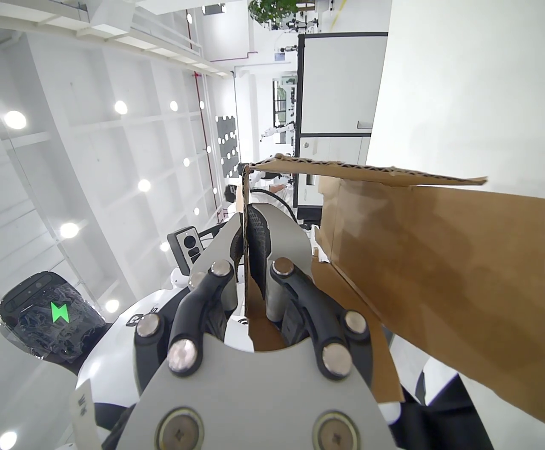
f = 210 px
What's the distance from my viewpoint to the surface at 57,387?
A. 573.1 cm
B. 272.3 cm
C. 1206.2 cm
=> B
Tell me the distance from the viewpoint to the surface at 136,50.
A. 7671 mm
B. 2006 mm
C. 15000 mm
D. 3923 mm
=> D
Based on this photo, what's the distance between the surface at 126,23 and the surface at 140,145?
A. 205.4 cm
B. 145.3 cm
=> A
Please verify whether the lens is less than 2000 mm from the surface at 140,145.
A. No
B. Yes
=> A
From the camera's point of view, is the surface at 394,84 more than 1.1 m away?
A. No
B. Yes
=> A
